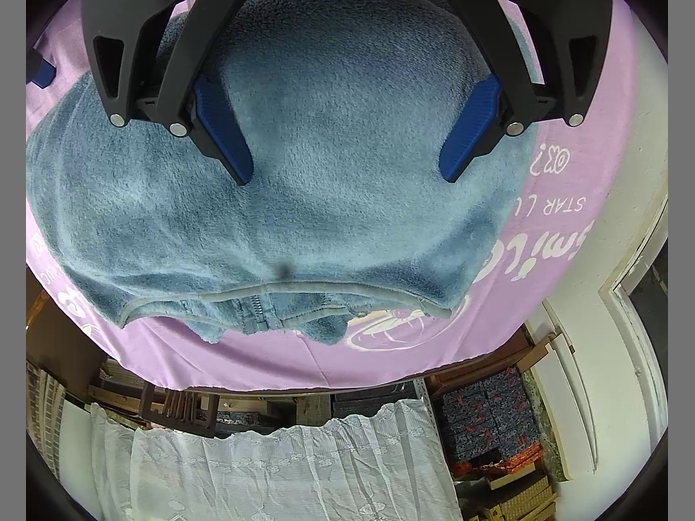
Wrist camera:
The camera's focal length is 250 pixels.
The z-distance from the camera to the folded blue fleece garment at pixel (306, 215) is 12.5 centimetres.
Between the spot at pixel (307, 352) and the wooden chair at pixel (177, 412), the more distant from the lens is the wooden chair at pixel (177, 412).
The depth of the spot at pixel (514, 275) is 26.0 centimetres.
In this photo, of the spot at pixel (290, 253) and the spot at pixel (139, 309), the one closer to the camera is the spot at pixel (290, 253).
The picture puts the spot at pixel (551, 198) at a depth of 18.0 centimetres.
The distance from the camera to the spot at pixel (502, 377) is 100.5 centimetres.
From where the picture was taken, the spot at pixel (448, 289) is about 15.0 centimetres away.
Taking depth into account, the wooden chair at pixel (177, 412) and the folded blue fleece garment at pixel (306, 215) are 97.7 centimetres apart.
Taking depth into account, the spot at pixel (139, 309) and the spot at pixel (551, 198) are 40.5 centimetres apart.
